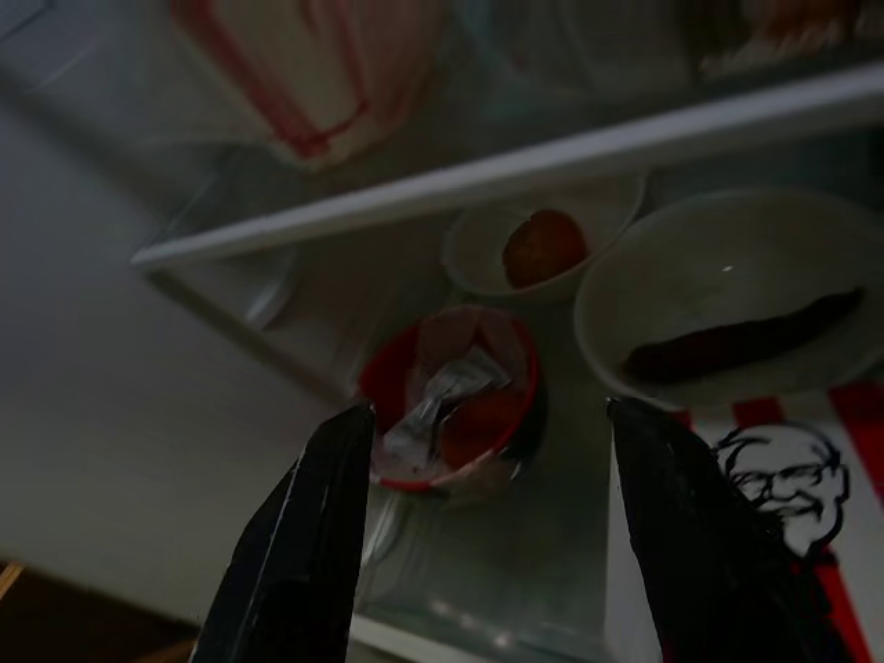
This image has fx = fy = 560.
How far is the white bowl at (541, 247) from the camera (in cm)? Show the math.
Real size: about 13.6 cm
Opposite edges: (446, 271), (625, 227)
Size in the image = sqrt((625 - 446)^2 + (271 - 227)^2) = 184 px
Depth = focal length * real size / size in the image = 560 * 13.6 / 184 = 41.4 cm
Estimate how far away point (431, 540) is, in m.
0.388
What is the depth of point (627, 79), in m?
0.128
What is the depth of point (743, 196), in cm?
35.3
